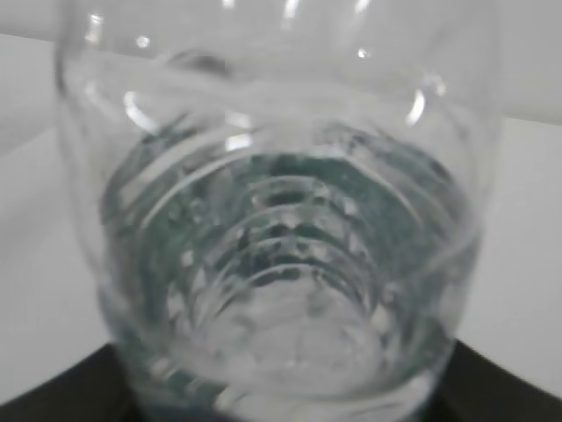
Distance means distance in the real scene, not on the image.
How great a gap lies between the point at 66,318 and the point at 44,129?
23.5 centimetres

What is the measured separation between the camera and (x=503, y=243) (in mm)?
293

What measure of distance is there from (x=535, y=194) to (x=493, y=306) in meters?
0.128

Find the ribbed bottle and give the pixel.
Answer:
[281,247]

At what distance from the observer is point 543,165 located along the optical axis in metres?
0.365

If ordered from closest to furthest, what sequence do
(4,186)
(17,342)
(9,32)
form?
1. (17,342)
2. (4,186)
3. (9,32)

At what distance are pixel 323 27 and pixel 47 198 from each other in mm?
271

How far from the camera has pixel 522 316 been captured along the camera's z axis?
0.247 meters

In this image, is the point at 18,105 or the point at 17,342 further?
the point at 18,105

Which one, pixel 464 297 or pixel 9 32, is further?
pixel 9 32

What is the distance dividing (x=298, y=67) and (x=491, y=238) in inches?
8.52

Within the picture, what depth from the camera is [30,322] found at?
24.1 centimetres

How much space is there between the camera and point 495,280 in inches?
10.54

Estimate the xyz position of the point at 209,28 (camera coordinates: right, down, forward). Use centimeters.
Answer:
(-6.8, -15.4, 40.2)

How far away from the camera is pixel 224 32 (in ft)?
1.320

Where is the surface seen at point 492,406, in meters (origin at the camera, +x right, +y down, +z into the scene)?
(0.029, 0.030, 0.061)

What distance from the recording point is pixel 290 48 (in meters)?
0.396

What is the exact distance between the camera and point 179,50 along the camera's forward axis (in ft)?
1.319
